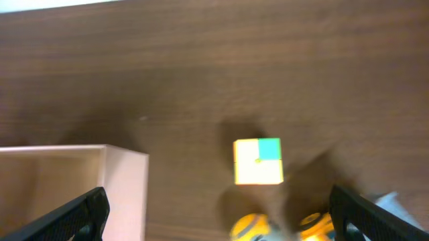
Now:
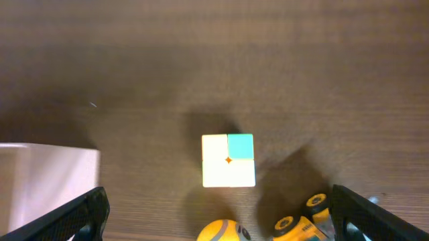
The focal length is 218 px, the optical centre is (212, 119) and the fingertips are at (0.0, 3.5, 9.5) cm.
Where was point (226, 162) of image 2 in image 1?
[256, 162]
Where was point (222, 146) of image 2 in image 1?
[253, 149]
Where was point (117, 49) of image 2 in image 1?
[162, 71]
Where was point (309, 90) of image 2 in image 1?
[328, 100]
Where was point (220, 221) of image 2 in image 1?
[252, 215]
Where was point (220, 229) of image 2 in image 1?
[251, 222]
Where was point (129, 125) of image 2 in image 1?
[172, 134]
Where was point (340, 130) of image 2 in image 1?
[360, 135]
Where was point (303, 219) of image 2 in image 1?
[328, 215]
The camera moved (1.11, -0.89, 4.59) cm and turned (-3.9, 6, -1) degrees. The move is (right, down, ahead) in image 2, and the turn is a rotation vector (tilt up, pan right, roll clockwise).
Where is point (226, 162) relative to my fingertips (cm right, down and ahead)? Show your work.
In image 1: (256, 162)
Lens distortion: small
With the camera's turn undone = (256, 162) rotated by (3.9, -6, 1) degrees = (232, 147)
Disparity in y = 147 - 162 = -15 px
Pixels from centre = 147 - 119 = 28 px
Depth = (focal length × move down - pixels from centre × move ahead) / disparity = (218 × (-0.89) - 28 × 4.59) / (-15) = (-194.02 - 128.52) / (-15) = -322.54 / (-15) = 21.5 cm
Right of the camera = (x - centre x) × depth / focal length = (226 - 212) × 21.5 / 218 = 1.4 cm
Down from the camera = (y - centre y) × depth / focal length = (162 - 119) × 21.5 / 218 = 4.2 cm
Offset = (right, down, depth) - fingertips = (1.4, 4.2, 21.5) - (0.0, 3.5, 9.5) = (1.4, 0.7, 12.0) cm
Between the fingers? no
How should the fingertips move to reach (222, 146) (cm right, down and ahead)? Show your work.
In image 1: (253, 149)
Lens distortion: small
With the camera's turn undone = (253, 149) rotated by (3.9, -6, 1) degrees = (229, 134)
Disparity in y = 134 - 146 = -12 px
Pixels from centre = 134 - 119 = 15 px
Depth = (focal length × move down - pixels from centre × move ahead) / disparity = (218 × (-0.89) - 15 × 4.59) / (-12) = (-194.02 - 68.85) / (-12) = -262.87 / (-12) = 21.9 cm
Right of the camera = (x - centre x) × depth / focal length = (222 - 212) × 21.9 / 218 = 1.0 cm
Down from the camera = (y - centre y) × depth / focal length = (146 - 119) × 21.9 / 218 = 2.7 cm
Offset = (right, down, depth) - fingertips = (1.0, 2.7, 21.9) - (0.0, 3.5, 9.5) = (1.0, -0.8, 12.4) cm
Between the fingers? no
